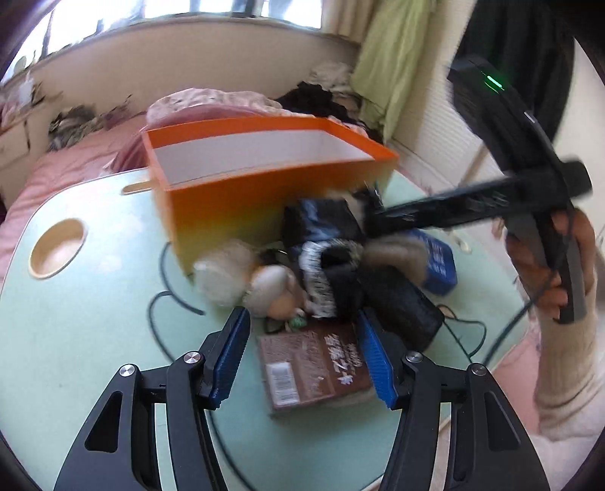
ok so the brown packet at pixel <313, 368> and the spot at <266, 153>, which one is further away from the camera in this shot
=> The spot at <266, 153>
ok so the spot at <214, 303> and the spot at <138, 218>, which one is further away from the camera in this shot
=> The spot at <138, 218>
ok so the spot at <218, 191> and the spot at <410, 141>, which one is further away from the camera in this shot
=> The spot at <410, 141>
